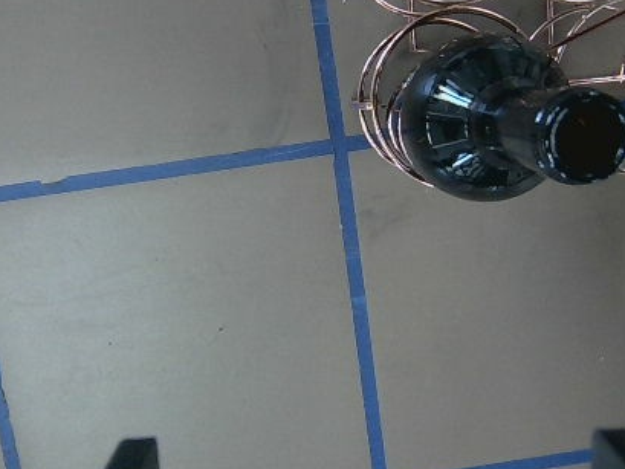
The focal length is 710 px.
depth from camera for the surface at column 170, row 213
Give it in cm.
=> The depth is 45.4 centimetres.
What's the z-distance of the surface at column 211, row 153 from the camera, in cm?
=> Depth: 44.6 centimetres.
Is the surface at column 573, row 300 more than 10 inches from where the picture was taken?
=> yes
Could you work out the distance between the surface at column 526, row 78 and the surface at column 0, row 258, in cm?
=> Looks like 34.8 centimetres.
